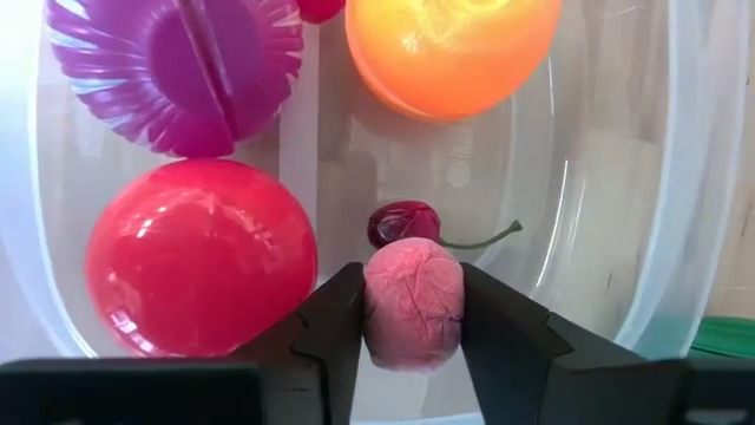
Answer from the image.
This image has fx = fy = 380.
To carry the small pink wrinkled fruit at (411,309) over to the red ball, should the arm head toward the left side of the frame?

yes

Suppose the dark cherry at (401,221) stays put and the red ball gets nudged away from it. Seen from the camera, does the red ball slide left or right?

left

